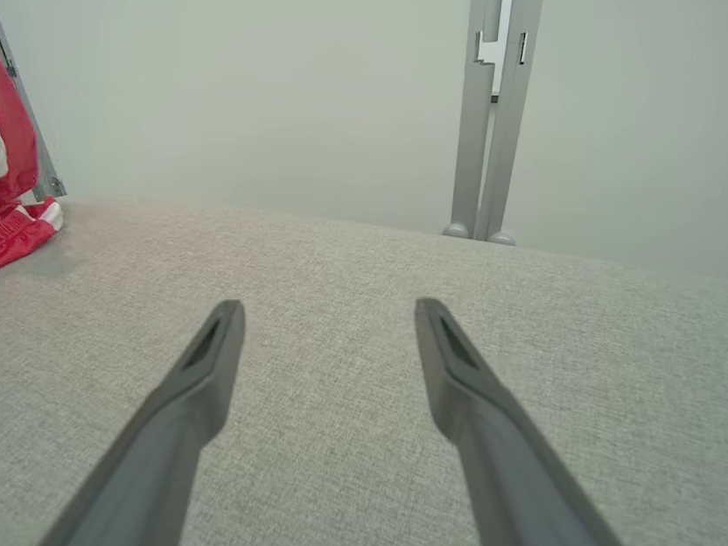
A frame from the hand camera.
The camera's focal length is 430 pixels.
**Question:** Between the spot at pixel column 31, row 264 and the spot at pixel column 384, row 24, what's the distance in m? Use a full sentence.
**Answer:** Measured in 3D, the distance from the spot at pixel column 31, row 264 to the spot at pixel column 384, row 24 is 0.524 meters.

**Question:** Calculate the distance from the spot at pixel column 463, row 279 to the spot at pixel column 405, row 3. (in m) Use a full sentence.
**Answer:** The distance separating the spot at pixel column 463, row 279 and the spot at pixel column 405, row 3 is roughly 0.444 meters.

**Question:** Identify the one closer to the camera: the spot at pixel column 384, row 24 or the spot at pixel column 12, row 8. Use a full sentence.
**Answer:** Comparing the spot at pixel column 384, row 24 and the spot at pixel column 12, row 8, the smaller distance from the camera belongs to the spot at pixel column 384, row 24.

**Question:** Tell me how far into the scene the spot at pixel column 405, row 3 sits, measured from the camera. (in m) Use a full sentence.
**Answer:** The distance between the camera and the spot at pixel column 405, row 3 comes out to 0.575 meters.

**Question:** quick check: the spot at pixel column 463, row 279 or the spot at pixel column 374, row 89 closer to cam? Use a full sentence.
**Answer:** The nearer to the camera, of the spot at pixel column 463, row 279 and the spot at pixel column 374, row 89, is the spot at pixel column 463, row 279.

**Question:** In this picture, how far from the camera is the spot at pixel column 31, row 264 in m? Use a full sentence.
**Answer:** The distance between the lens and the spot at pixel column 31, row 264 is 0.341 meters.

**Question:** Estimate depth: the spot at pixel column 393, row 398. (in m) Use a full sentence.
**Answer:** The depth of the spot at pixel column 393, row 398 is 0.214 meters.

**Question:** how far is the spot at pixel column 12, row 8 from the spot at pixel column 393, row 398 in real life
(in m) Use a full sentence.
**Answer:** The real-world distance between the spot at pixel column 393, row 398 and the spot at pixel column 12, row 8 is approximately 1.141 meters.

